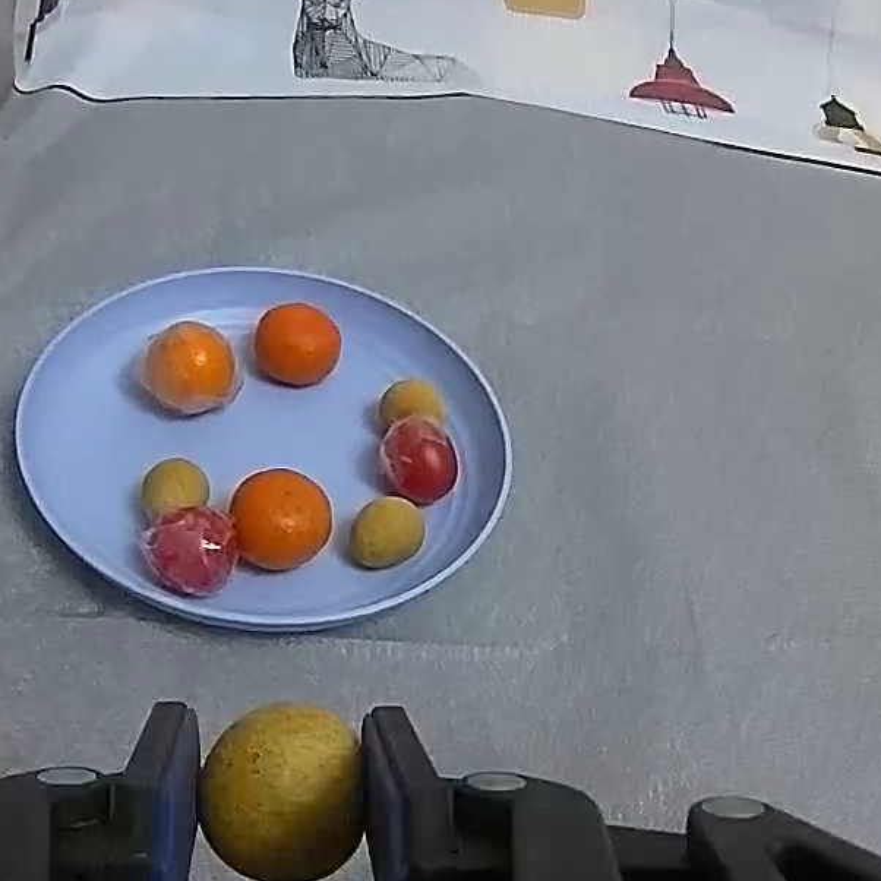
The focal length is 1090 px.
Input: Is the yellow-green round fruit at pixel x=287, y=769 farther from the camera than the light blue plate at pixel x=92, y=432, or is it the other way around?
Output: light blue plate
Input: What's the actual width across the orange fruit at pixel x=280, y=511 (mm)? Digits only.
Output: 35
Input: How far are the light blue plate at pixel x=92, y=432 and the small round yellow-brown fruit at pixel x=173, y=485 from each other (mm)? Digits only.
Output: 53
